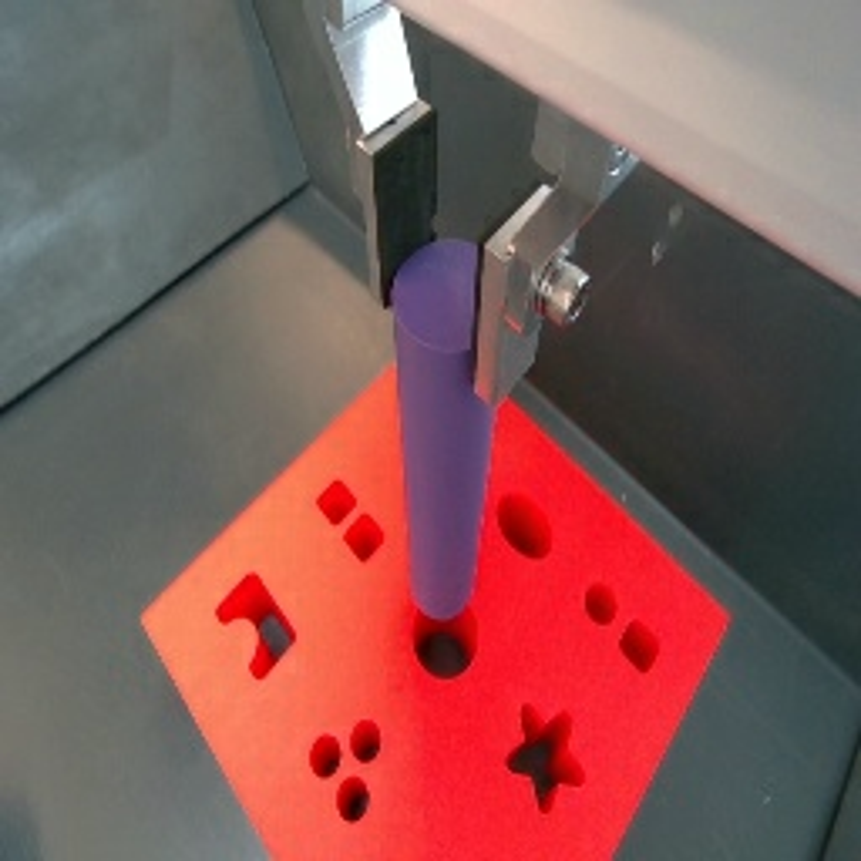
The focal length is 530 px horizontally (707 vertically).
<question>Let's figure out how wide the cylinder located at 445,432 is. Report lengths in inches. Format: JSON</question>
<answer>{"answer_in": 1.1}</answer>
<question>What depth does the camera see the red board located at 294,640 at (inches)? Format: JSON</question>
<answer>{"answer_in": 11.8}</answer>
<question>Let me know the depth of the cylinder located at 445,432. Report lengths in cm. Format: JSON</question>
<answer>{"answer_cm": 16.1}</answer>
